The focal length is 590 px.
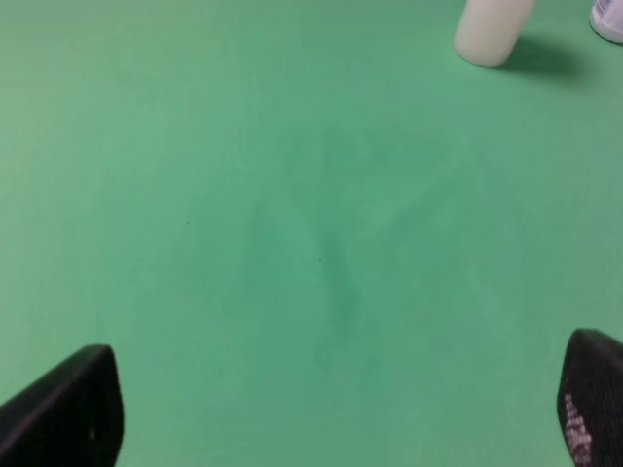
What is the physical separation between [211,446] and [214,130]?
22.4 centimetres

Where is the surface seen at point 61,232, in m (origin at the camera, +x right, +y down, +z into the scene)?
(-0.160, 0.001, 0.384)

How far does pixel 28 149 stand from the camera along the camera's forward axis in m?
0.415

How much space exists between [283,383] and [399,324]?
83mm

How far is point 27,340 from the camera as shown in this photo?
0.346 metres

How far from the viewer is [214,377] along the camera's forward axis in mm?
346

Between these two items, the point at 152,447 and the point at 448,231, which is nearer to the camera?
the point at 152,447

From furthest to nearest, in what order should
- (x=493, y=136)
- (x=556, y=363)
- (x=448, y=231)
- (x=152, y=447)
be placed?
(x=493, y=136), (x=448, y=231), (x=556, y=363), (x=152, y=447)

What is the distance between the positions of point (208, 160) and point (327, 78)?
126 mm

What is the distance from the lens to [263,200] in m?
0.412

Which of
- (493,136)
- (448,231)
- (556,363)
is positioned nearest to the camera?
(556,363)

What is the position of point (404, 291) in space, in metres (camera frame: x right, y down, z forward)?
(0.061, 0.040, 0.387)

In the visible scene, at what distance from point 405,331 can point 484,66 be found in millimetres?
256

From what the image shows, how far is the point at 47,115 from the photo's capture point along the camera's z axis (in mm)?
432

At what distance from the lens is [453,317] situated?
38.1cm

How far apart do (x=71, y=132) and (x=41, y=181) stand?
1.77 inches

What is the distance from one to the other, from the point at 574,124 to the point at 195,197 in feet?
1.009

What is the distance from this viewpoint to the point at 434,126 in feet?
1.523

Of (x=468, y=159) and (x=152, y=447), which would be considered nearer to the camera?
(x=152, y=447)

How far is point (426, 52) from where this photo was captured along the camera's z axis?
0.508 meters

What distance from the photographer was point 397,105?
1.548ft

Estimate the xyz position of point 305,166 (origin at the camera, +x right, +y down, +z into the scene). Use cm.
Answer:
(-0.4, -4.6, 43.1)

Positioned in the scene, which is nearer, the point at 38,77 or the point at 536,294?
the point at 536,294
